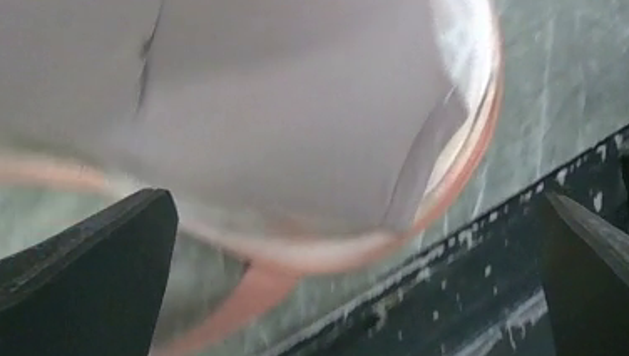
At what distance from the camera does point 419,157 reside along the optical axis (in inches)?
12.04

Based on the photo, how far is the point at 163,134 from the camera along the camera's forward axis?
0.247m

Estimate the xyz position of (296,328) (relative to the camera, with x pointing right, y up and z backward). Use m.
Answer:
(-0.007, -0.067, -0.333)

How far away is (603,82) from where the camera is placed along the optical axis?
0.430m

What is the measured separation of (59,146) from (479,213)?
9.08 inches

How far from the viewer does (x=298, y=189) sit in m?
0.270

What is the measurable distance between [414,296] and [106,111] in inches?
7.80

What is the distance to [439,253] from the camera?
374 mm

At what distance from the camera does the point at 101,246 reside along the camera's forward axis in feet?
0.373

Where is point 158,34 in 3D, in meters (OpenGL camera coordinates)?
(-0.051, 0.048, -0.241)

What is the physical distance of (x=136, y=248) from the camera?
0.129 metres

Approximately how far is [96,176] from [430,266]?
0.599 feet

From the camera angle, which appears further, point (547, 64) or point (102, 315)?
point (547, 64)

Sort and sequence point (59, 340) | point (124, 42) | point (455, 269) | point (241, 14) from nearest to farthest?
point (59, 340) → point (124, 42) → point (241, 14) → point (455, 269)

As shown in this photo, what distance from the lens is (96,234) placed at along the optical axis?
0.114m

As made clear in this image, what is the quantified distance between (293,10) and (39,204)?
0.373 feet

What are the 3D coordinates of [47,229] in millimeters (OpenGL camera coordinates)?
(-94, -18, -267)

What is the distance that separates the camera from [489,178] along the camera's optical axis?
38.7 centimetres

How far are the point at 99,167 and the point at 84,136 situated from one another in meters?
0.020

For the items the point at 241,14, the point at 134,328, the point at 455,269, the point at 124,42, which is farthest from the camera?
the point at 455,269

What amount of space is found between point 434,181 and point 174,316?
0.122m

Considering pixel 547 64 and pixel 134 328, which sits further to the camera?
pixel 547 64

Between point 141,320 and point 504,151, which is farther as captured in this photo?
point 504,151
